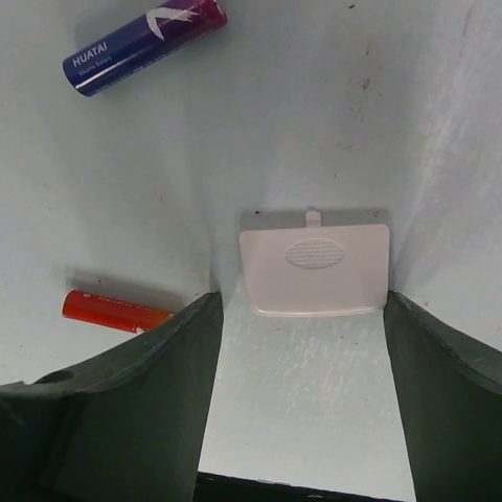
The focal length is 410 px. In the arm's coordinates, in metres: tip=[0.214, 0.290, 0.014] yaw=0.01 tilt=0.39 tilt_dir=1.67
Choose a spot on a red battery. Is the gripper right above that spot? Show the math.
Red battery: at (113, 311)
Going straight down, the gripper lands at: (302, 295)
Offset right in the image ≈ -0.068 m
Offset up in the image ≈ -0.001 m
Image right, in the arm's axes = (cos(yaw), sin(yaw)) = (cos(0.01), sin(0.01)) = (1.000, 0.010)
Image up, in the arm's axes = (-sin(yaw), cos(yaw)) = (-0.010, 1.000)
Move = offset right · image right + offset up · image up = -0.068 · (1.000, 0.010) + (-0.001) · (-0.010, 1.000) = (-0.068, -0.002) m
New position = tip + move = (0.214, 0.290) + (-0.068, -0.002) = (0.146, 0.288) m
Length of the move = √((-0.068)² + (-0.002)²) = 0.068 m
Lined up (within 0.02 m)? 0.068 ≥ 0.02, so no
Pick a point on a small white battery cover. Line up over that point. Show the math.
Small white battery cover: at (314, 267)
Going straight down, the gripper lands at: (302, 295)
Offset right in the image ≈ 0.005 m
Offset up in the image ≈ 0.013 m
Image right, in the arm's axes = (cos(yaw), sin(yaw)) = (cos(0.01), sin(0.01)) = (1.000, 0.010)
Image up, in the arm's axes = (-sin(yaw), cos(yaw)) = (-0.010, 1.000)
Move = offset right · image right + offset up · image up = 0.005 · (1.000, 0.010) + 0.013 · (-0.010, 1.000) = (0.005, 0.013) m
New position = tip + move = (0.214, 0.290) + (0.005, 0.013) = (0.219, 0.303) m
Length of the move = √(0.005² + 0.013²) = 0.014 m
Lined up before the move (within 0.02 m)? 0.014 < 0.02, so yes
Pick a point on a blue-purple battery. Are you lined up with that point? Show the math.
Blue-purple battery: at (143, 45)
Going straight down, the gripper lands at: (302, 295)
Offset right in the image ≈ -0.037 m
Offset up in the image ≈ 0.084 m
Image right, in the arm's axes = (cos(yaw), sin(yaw)) = (cos(0.01), sin(0.01)) = (1.000, 0.010)
Image up, in the arm's axes = (-sin(yaw), cos(yaw)) = (-0.010, 1.000)
Move = offset right · image right + offset up · image up = -0.037 · (1.000, 0.010) + 0.084 · (-0.010, 1.000) = (-0.038, 0.084) m
New position = tip + move = (0.214, 0.290) + (-0.038, 0.084) = (0.176, 0.374) m
Length of the move = √((-0.038)² + 0.084²) = 0.092 m
Lined up (within 0.02 m)? 0.092 ≥ 0.02, so no
